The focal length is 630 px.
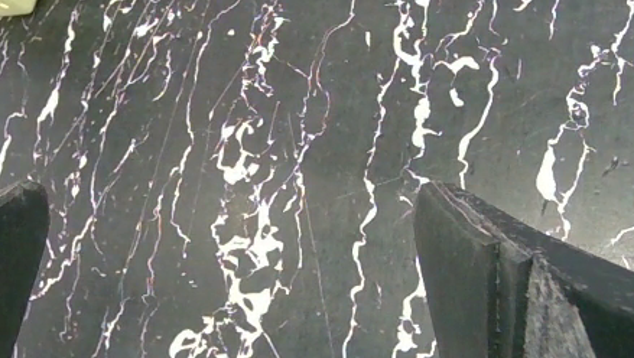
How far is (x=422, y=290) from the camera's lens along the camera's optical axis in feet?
1.092

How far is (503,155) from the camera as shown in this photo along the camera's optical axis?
1.094ft

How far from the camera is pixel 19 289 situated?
13.0cm

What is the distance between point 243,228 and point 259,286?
0.037m

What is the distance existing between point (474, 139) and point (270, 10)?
6.57 inches

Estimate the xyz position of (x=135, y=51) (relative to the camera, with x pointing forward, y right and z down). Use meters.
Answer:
(0.461, -0.139, -0.097)

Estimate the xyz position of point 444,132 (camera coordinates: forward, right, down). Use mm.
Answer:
(349, 69, -26)

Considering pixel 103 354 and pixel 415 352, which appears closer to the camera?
pixel 415 352

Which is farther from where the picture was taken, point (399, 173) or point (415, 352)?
point (399, 173)

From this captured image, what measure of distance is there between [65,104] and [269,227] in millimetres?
214

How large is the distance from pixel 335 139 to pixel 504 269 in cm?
27.5

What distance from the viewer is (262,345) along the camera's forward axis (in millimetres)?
359

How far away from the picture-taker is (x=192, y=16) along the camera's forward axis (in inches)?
17.54

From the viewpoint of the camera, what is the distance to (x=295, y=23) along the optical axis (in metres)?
0.408

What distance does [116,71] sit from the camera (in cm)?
46.2

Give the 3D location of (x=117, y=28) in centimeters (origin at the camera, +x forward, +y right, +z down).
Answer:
(47.6, -15.8, -11.9)

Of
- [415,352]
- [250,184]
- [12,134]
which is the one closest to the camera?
[415,352]

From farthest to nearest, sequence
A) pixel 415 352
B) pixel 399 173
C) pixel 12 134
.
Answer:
pixel 12 134, pixel 399 173, pixel 415 352

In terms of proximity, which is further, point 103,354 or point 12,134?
point 12,134

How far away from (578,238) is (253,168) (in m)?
0.186

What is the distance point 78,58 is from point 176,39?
0.096 m

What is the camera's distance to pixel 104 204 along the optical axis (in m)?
0.432

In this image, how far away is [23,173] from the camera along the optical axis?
1.554 feet
